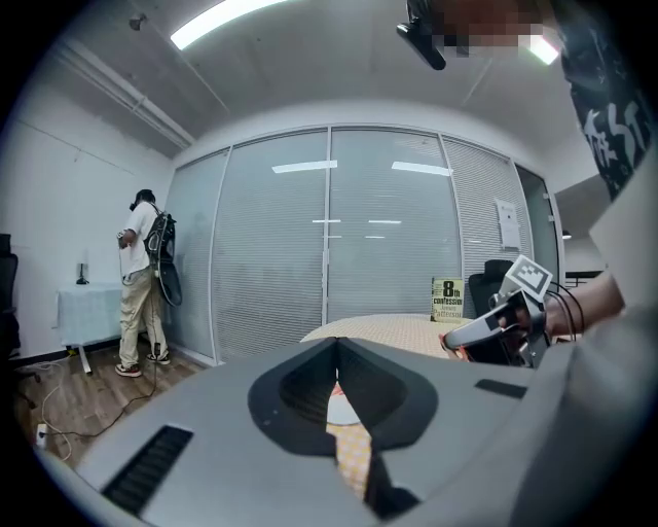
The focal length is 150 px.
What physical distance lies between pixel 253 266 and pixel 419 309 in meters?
1.361

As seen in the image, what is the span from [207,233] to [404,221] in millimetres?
1788

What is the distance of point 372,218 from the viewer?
113.9 centimetres

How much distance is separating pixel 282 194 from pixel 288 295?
0.846 metres

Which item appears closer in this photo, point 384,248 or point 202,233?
point 384,248

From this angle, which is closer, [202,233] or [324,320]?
[324,320]

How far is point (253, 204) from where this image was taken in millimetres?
1240

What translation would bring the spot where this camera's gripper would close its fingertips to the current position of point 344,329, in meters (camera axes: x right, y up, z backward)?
(0.054, -0.276, -0.607)

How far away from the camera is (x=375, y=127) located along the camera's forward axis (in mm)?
1174

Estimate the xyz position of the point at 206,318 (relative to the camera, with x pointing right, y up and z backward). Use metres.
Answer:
(-1.222, -0.547, -1.215)

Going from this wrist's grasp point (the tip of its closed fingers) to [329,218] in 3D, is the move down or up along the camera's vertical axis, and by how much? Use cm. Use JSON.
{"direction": "up", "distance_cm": 38.9}

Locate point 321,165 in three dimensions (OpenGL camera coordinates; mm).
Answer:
(-93, 836, -1206)

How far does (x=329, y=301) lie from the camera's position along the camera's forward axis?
1.127 m

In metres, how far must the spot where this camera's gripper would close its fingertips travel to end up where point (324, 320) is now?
1.075

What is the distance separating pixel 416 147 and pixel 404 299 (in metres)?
1.364

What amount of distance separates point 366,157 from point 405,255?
2.926ft

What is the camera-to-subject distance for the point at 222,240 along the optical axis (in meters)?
1.246

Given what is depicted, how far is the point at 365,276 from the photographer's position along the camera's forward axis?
1116 millimetres

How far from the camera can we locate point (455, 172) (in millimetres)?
1088

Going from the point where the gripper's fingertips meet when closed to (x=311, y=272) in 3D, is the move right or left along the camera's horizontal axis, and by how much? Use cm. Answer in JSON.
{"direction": "left", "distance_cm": 16.6}

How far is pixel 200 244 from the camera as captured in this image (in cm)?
126.6

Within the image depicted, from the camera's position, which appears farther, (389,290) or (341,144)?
(341,144)

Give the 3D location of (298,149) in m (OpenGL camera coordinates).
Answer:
(-0.310, 1.047, -1.241)

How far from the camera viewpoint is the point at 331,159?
3.948ft

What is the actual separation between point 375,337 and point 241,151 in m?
2.023
